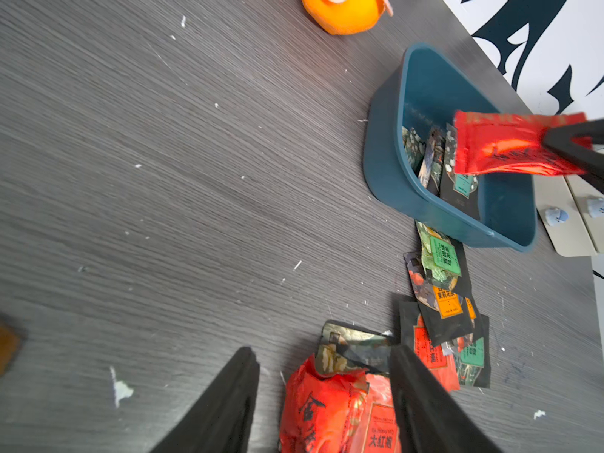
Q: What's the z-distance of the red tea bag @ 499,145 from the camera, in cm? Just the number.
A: 19.9
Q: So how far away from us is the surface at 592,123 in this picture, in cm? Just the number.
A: 17.9
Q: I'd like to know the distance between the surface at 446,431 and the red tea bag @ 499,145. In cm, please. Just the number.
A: 22.1
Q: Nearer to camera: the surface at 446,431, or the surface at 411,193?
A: surface at 446,431
